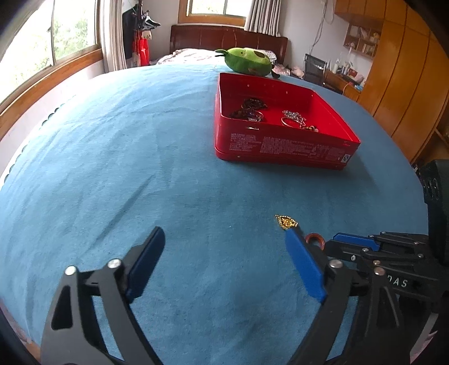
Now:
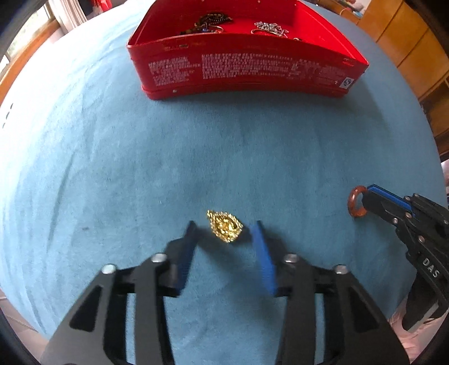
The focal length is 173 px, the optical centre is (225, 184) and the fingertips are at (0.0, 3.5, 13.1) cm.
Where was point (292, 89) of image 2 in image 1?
[311, 165]
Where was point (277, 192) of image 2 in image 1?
[304, 227]
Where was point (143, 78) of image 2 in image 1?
[221, 142]
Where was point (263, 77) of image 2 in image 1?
[294, 156]
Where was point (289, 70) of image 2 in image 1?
[310, 151]
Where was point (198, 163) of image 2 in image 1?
[256, 205]
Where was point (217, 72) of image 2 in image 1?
[269, 149]
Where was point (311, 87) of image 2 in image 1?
[322, 163]
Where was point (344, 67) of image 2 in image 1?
[344, 147]
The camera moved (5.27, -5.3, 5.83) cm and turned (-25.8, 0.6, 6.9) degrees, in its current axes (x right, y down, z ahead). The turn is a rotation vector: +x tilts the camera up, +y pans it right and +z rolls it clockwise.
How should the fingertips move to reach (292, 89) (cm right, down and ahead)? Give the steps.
Match in image 1: (311, 165)
Lens distortion: too large to triangulate
Estimated depth ≈ 15.0 cm
Right of the camera ≈ 7.0 cm
Down from the camera ≈ -9.9 cm
From the fingertips = (right, down, depth) − fingertips = (7.0, -9.9, 15.0) − (0.0, 3.5, 13.1) = (7.0, -13.4, 1.9) cm
Between the fingers? no
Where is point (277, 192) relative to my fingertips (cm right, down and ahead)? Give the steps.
Match in image 1: (304, 227)
Lens distortion: too large to triangulate
Estimated depth ≈ 13.2 cm
Right of the camera ≈ 4.2 cm
Down from the camera ≈ 0.7 cm
From the fingertips = (right, down, depth) − fingertips = (4.2, 0.7, 13.2) − (0.0, 3.5, 13.1) = (4.2, -2.8, 0.1) cm
Between the fingers? no
